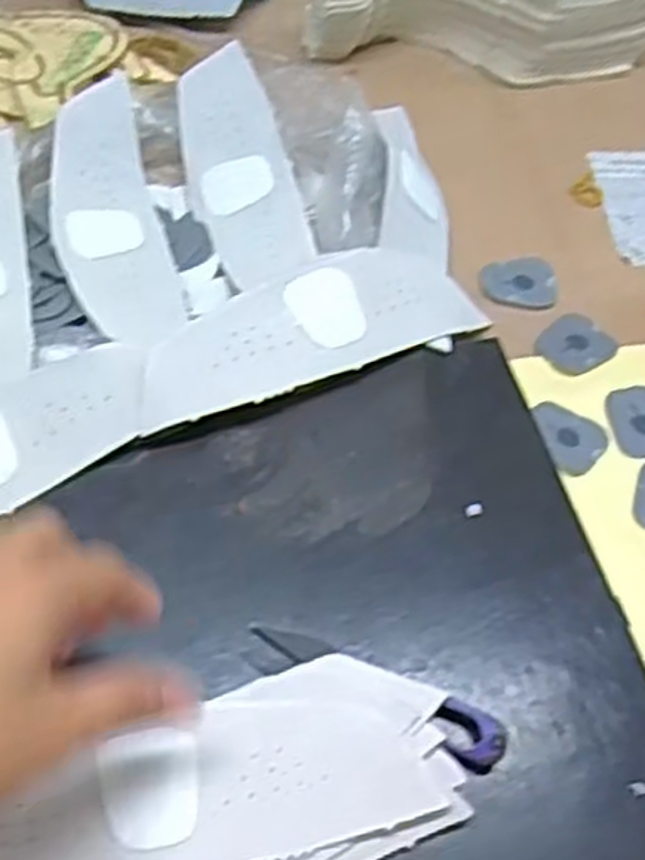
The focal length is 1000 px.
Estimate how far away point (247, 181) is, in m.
0.52
